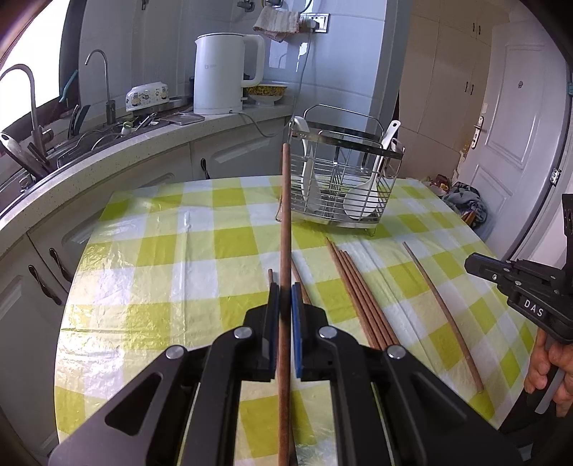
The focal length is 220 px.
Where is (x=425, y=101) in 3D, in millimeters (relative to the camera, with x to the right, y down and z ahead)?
(1465, -1406, 1642)

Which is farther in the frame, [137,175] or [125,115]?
[125,115]

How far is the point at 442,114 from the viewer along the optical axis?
5.295ft

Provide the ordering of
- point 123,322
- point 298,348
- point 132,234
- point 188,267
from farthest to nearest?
point 132,234 > point 188,267 > point 123,322 > point 298,348

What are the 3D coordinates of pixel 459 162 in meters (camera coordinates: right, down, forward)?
(1.864, -0.788, 1.721)

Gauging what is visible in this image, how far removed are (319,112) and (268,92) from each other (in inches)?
8.17

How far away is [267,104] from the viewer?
0.681 m

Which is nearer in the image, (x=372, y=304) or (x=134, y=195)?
(x=372, y=304)

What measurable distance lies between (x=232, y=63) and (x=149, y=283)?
22.59 inches

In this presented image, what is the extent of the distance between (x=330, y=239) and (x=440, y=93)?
7.965 feet

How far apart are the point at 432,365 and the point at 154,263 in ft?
1.206

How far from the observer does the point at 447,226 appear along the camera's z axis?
16.01 inches

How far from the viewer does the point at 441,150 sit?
1836mm

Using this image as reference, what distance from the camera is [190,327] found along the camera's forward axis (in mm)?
198

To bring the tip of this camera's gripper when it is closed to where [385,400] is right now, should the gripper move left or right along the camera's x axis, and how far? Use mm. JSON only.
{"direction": "right", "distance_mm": 35}

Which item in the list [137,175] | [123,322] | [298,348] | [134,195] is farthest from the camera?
[137,175]

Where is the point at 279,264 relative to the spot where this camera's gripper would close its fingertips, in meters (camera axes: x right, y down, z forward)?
(-0.008, 0.001, 0.148)

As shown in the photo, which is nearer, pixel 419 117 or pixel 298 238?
pixel 298 238

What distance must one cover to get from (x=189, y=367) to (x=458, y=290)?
37.6cm

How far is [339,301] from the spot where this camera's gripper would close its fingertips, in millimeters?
137

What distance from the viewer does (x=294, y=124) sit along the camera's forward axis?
0.287 meters

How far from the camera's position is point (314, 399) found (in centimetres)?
15.9

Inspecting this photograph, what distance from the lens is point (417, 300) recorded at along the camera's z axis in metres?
0.252

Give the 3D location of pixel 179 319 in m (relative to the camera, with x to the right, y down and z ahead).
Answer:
(-0.112, 0.088, 0.203)

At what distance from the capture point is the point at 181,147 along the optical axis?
0.468 meters

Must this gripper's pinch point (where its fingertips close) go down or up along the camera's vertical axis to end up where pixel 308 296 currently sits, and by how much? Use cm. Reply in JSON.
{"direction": "down", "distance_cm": 3.5}

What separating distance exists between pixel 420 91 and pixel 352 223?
236.9cm
